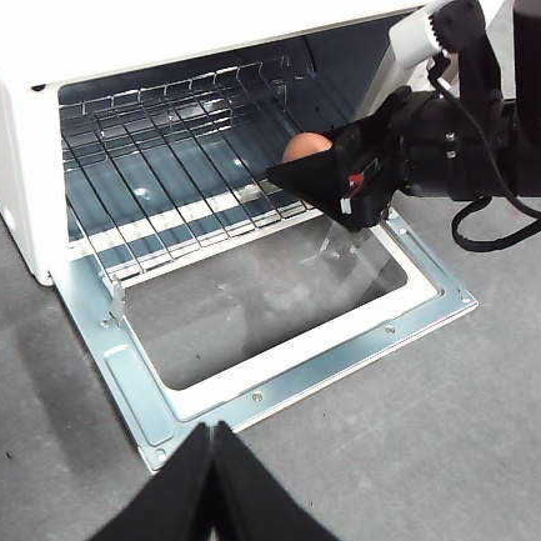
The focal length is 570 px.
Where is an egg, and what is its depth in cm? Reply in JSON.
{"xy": [305, 144], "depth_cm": 43.7}
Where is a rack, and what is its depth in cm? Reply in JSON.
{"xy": [166, 161], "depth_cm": 51.8}
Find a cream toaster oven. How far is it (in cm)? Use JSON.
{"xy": [124, 125], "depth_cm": 52.7}
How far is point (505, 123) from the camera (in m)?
0.34
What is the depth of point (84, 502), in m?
0.37
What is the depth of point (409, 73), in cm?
43.1
